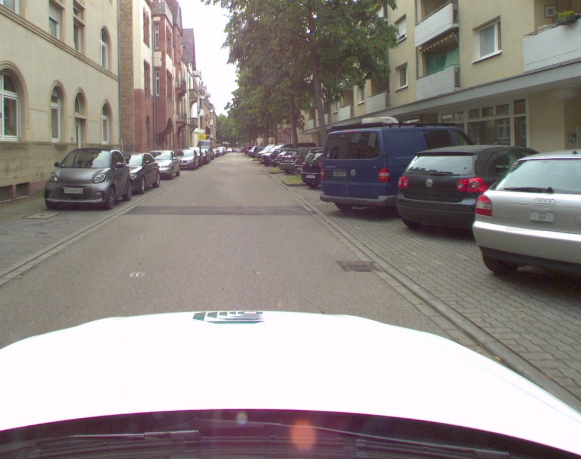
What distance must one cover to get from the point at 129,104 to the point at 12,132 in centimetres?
1660

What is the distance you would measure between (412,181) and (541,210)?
3205mm

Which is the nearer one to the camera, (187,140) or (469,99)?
(469,99)

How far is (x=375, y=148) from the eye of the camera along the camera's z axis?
9.19 m

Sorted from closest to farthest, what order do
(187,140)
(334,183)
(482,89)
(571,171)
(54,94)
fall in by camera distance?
(571,171), (334,183), (54,94), (482,89), (187,140)

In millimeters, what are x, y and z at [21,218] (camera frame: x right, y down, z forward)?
(-5835, -168, 8625)

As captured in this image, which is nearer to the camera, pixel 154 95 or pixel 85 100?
pixel 85 100

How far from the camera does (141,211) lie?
33.2ft

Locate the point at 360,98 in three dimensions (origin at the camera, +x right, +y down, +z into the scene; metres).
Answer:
(5.49, -10.40, 34.54)

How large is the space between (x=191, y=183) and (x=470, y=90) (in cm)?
1129

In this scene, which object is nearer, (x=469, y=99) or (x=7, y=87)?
(x=7, y=87)

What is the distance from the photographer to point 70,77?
14.8m

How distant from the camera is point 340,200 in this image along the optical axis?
9716 millimetres

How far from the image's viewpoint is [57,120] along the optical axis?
1435cm

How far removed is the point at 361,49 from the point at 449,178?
36.0 feet

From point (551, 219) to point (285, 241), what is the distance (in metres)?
3.77

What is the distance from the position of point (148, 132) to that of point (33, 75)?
18.5 meters

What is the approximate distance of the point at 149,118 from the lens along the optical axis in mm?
29727

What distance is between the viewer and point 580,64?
441 inches

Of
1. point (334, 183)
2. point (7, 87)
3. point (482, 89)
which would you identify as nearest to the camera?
point (334, 183)

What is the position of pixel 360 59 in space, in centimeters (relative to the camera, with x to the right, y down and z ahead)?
(279, -688, 1737)

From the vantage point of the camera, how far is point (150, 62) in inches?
1169

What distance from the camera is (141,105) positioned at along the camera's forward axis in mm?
27056
